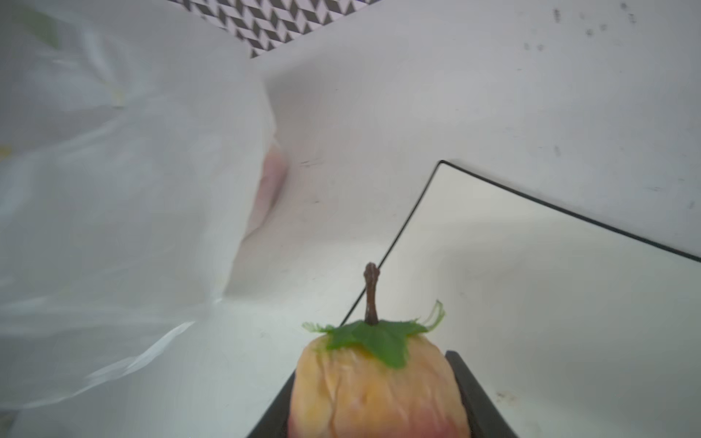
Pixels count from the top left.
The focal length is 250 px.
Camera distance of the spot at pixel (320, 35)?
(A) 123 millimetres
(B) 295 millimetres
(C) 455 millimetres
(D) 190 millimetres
C

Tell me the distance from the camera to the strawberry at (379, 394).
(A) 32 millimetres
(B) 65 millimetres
B

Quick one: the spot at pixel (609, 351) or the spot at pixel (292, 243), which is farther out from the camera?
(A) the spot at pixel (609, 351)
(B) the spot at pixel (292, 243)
B

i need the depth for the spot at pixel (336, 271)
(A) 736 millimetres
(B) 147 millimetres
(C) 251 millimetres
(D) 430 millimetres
C

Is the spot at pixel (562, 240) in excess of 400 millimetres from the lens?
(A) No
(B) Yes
A

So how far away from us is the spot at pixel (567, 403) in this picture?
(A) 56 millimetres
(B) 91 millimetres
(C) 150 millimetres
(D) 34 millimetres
C

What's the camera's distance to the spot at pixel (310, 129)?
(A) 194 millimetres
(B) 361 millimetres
B

